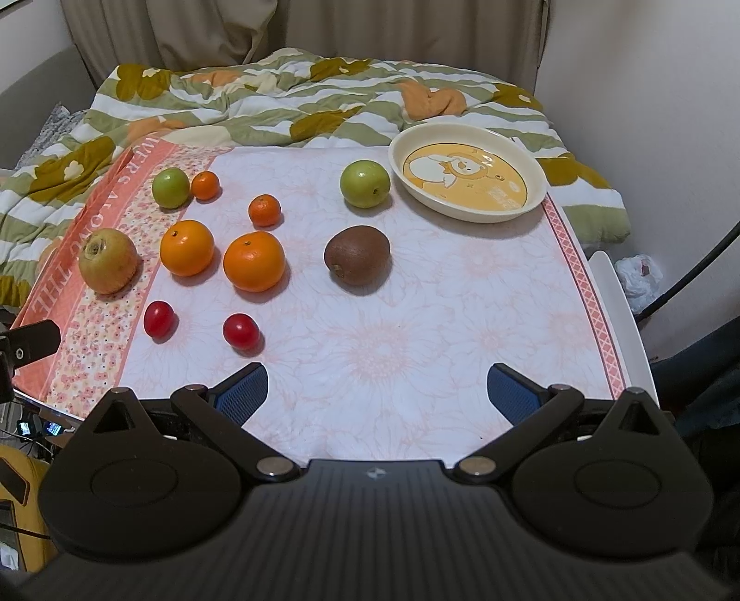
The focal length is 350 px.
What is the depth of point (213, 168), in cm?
43.2
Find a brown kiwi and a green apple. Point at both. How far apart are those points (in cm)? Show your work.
Brown kiwi: at (358, 255), depth ~ 29.6 cm
Green apple: at (366, 182), depth ~ 35.0 cm
Gap across the image ~ 8.2 cm
Depth gap = 35.0 - 29.6 = 5.4 cm
Distance = sqrt(gap across the image**2 + depth gap**2) = sqrt(8.2**2 + 5.4**2) = 9.8 cm
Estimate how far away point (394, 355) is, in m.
0.279
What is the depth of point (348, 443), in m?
0.233
